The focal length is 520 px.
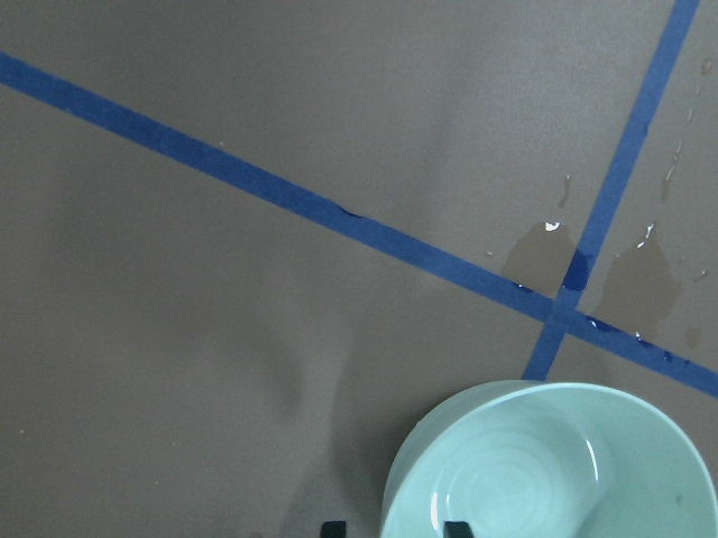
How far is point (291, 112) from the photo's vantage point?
0.630ft

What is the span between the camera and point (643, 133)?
20.9 centimetres

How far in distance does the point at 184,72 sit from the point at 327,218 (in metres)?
0.073

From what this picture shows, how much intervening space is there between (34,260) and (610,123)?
0.224m

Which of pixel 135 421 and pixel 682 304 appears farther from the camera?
pixel 682 304

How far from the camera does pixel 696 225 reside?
215 millimetres

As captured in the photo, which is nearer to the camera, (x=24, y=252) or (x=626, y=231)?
(x=24, y=252)

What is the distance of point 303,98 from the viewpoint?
0.192 metres

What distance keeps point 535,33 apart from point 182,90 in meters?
0.135

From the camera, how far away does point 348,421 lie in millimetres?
203

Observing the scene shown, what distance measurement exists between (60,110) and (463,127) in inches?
5.76

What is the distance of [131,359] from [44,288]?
39 millimetres

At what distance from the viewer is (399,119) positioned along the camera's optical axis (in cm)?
19.7

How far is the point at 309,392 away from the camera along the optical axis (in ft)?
0.656

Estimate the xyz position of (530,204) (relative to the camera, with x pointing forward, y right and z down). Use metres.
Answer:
(0.205, 0.067, -0.026)

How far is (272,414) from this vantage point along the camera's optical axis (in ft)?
0.652

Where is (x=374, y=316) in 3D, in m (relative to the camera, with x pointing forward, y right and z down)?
(0.201, 0.006, 0.018)

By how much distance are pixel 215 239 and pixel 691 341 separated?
0.651 feet

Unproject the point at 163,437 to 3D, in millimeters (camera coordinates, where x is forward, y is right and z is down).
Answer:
(194, -73, 62)

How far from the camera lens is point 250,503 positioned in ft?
0.657
